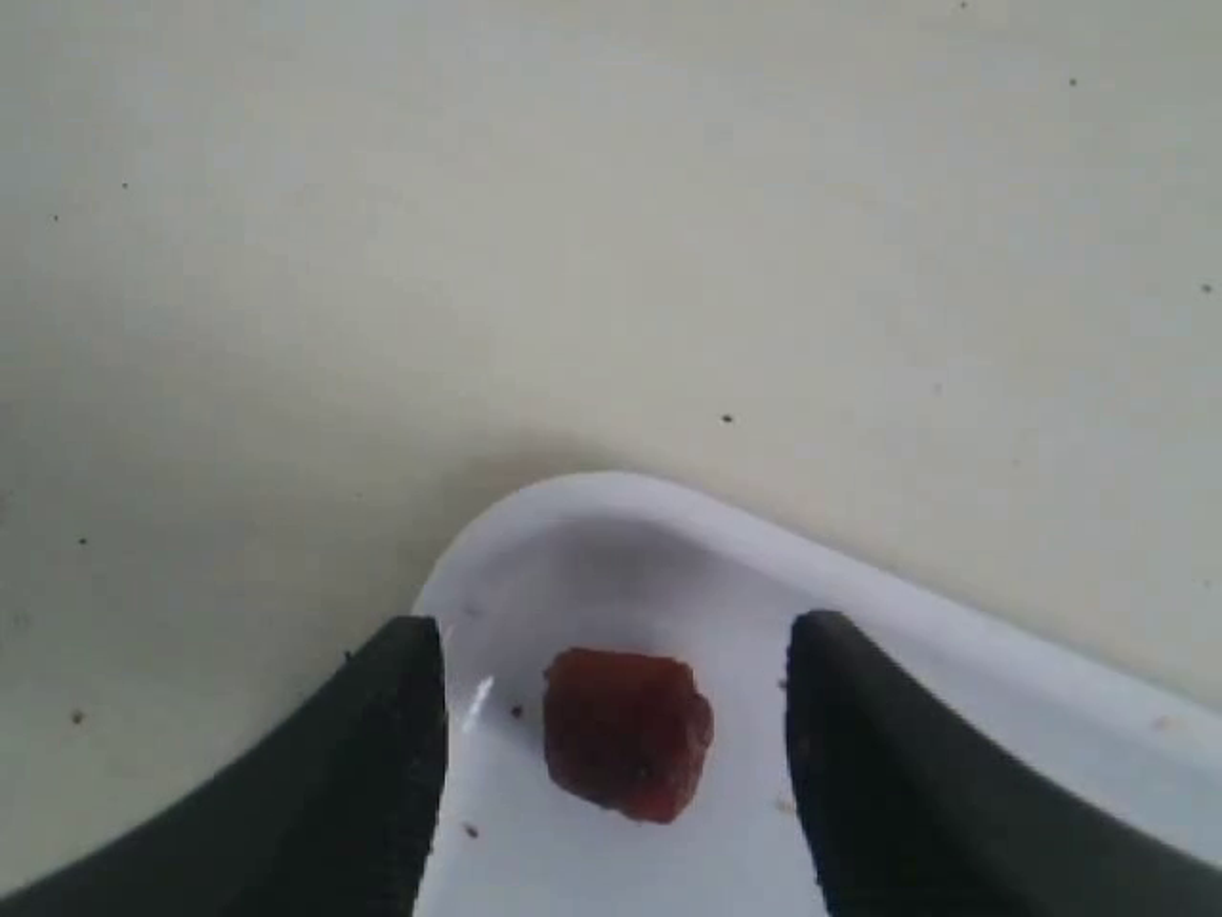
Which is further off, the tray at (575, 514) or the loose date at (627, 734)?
the tray
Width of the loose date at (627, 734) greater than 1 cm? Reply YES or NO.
YES
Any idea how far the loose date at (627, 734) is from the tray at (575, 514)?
around 35 mm
